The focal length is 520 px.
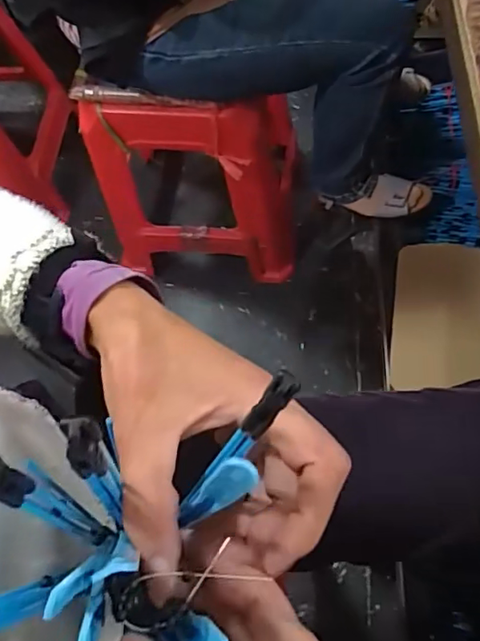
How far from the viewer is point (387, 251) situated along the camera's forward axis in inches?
43.60

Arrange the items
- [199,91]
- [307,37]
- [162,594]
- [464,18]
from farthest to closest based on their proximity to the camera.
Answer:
[199,91] → [307,37] → [464,18] → [162,594]

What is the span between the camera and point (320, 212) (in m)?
1.268

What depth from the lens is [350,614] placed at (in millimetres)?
959

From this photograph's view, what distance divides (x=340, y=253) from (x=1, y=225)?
96.0 cm

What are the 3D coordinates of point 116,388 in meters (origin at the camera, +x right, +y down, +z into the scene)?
(-0.050, 0.026, 0.231)

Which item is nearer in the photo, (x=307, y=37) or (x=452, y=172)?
(x=307, y=37)

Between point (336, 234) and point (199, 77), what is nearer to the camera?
point (199, 77)

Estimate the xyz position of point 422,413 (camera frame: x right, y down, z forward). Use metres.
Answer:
(0.130, 0.063, 0.372)

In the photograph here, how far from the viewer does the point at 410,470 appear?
1.159ft

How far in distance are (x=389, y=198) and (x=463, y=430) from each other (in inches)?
27.65

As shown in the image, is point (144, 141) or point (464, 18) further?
point (144, 141)

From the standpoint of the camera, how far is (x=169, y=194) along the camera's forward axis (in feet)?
4.563

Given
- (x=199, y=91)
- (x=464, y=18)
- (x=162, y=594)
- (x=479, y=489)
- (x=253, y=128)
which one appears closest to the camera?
(x=162, y=594)

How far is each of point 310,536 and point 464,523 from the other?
0.196 metres

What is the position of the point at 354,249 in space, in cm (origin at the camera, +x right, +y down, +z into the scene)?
(26.7, -16.9, 116.7)

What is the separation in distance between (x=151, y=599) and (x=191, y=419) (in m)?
0.060

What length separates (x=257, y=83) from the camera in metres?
0.691

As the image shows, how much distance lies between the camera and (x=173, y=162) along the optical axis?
1324mm

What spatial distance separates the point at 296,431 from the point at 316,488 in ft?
0.071

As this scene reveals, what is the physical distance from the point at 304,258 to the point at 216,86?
1.902 feet

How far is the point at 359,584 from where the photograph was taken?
0.957m

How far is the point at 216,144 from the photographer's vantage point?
0.793m
